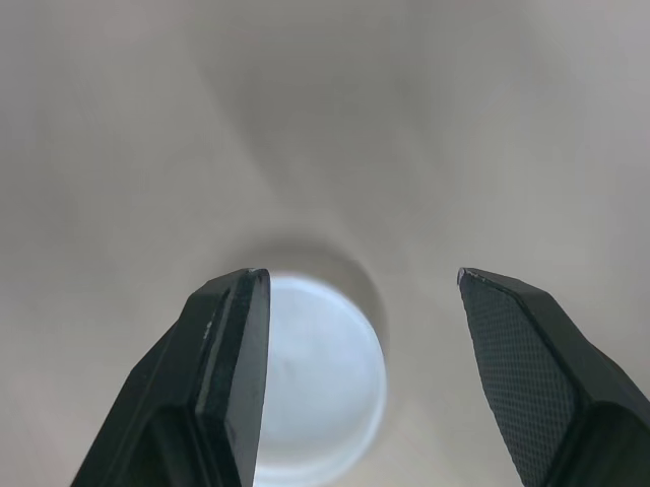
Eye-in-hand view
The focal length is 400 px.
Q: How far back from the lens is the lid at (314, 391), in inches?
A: 4.8 inches.
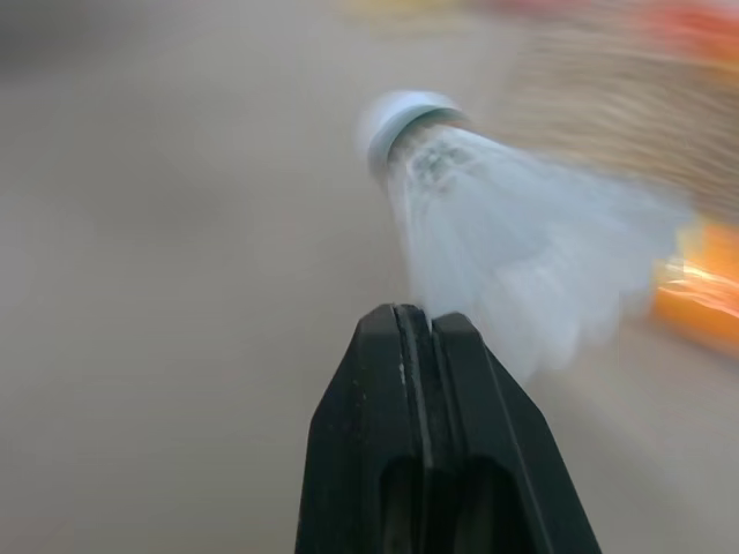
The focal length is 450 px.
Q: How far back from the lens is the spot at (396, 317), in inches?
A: 3.1 inches.
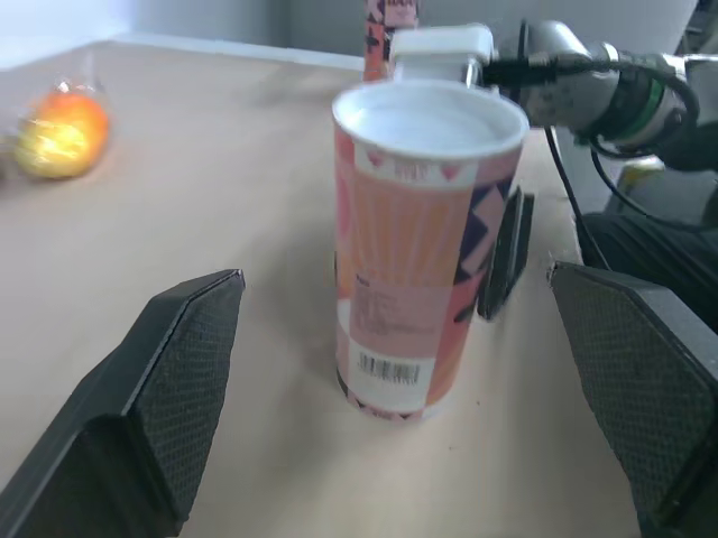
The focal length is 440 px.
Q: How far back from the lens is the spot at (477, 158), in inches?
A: 5.3 inches.
